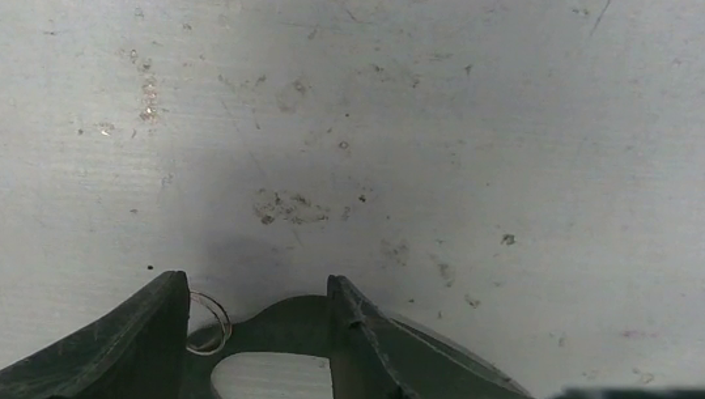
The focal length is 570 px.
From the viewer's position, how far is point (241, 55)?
14.7 cm

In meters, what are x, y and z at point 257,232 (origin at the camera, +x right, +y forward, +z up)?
(-0.028, 0.164, -0.010)

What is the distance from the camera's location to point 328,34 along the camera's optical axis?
0.487 feet

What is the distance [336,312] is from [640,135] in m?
0.103

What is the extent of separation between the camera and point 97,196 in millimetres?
155

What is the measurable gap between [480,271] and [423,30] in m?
0.073

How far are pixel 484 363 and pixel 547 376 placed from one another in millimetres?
22

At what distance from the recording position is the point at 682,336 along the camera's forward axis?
0.191 meters

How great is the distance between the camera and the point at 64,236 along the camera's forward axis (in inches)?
6.19

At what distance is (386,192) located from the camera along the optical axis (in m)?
0.164

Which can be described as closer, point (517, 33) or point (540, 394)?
point (517, 33)

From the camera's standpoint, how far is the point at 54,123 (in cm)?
14.7

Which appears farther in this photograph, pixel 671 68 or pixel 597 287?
pixel 597 287

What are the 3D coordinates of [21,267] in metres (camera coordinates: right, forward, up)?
(-0.100, 0.159, -0.021)

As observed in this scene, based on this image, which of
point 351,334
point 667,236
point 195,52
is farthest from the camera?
point 667,236

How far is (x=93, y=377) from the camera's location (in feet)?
0.241

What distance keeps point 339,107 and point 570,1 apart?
6.4 centimetres
